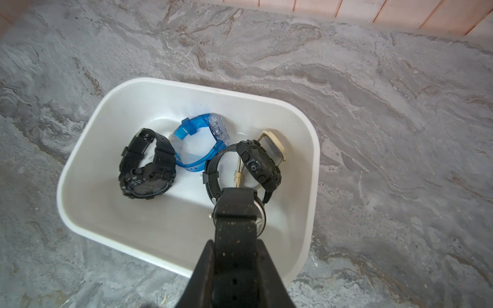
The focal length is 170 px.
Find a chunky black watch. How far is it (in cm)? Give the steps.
Pixel: (146, 182)
Endpoints: (146, 198), (148, 129)
Apparent size = √((148 − 146)² + (198 − 129)²) = 69 px
Actual size ≈ 7.9 cm
Depth = focal length × actual size ÷ apparent size = 170 × 7.9 ÷ 69 = 19.5 cm
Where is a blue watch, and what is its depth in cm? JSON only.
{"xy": [209, 120], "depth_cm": 21.2}
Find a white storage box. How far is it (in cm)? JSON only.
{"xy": [161, 230], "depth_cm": 20.8}
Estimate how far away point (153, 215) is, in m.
0.21
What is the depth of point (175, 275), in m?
0.20
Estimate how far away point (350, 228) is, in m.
0.20
